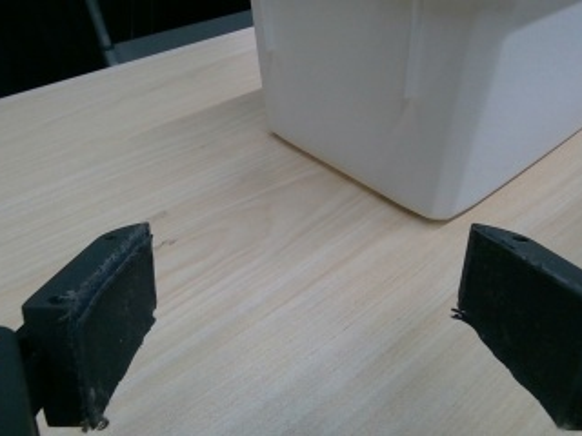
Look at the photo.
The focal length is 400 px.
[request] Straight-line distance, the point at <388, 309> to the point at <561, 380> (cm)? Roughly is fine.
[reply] 12 cm
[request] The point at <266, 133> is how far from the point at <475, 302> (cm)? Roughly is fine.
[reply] 25 cm
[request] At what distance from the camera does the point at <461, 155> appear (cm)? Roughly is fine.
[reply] 20 cm
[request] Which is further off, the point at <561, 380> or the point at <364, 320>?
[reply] the point at <364, 320>
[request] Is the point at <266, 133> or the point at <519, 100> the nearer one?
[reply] the point at <519, 100>
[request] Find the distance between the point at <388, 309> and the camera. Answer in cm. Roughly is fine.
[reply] 19 cm
